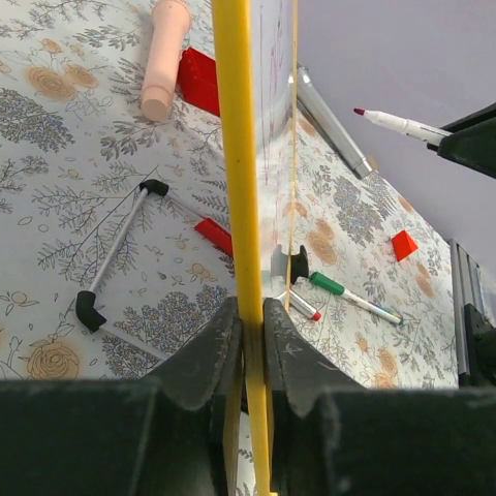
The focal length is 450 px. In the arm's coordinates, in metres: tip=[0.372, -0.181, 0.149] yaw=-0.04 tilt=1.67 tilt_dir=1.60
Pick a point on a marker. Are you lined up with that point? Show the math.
Marker: pixel (406, 126)
Going straight down, the gripper lands at: (91, 450)
Gap right in the picture: about 0.088 m
Gap up in the picture: about 0.165 m
Picture right, in the arm's axes = (cos(yaw), sin(yaw)) = (cos(-0.04), sin(-0.04)) = (0.999, -0.040)
Picture up, in the arm's axes = (-sin(yaw), cos(yaw)) = (0.040, 0.999)
Move = gap right * picture right + gap up * picture up = 0.088 * (0.999, -0.040) + 0.165 * (0.040, 0.999) = (0.095, 0.161) m
Goal = tip + move = (0.372, -0.181) + (0.095, 0.161) = (0.467, -0.020) m
Distance to move = sqrt(0.095^2 + 0.161^2) = 0.187 m
Lined up (within 0.02 m)? 0.187 >= 0.02, so no
